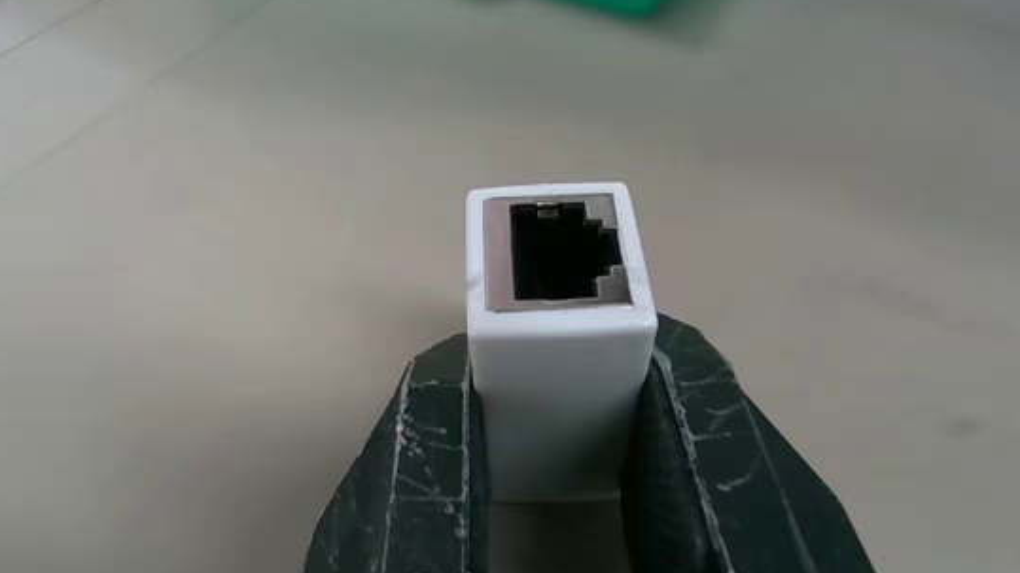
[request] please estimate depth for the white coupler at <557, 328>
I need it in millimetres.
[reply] 72 mm
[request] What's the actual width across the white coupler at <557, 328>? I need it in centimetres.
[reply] 1.8 cm
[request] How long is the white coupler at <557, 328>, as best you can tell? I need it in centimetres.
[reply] 3.7 cm
